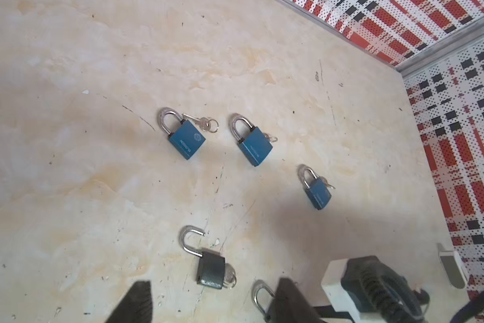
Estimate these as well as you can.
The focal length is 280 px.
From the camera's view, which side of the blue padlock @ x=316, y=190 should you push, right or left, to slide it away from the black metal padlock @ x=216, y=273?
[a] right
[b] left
[b]
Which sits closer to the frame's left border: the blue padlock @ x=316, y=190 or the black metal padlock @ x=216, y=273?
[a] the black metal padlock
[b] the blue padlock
[a]
